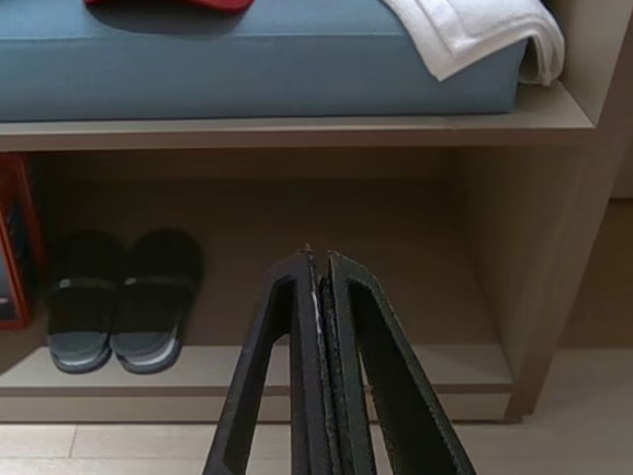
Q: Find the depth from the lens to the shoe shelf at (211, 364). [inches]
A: 36 inches
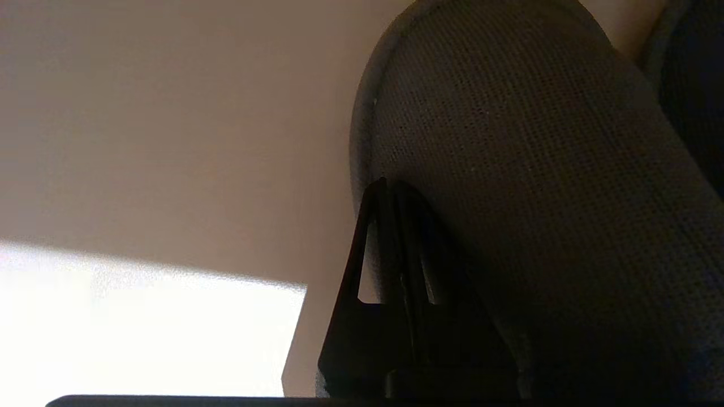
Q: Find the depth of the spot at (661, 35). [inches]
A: 6 inches
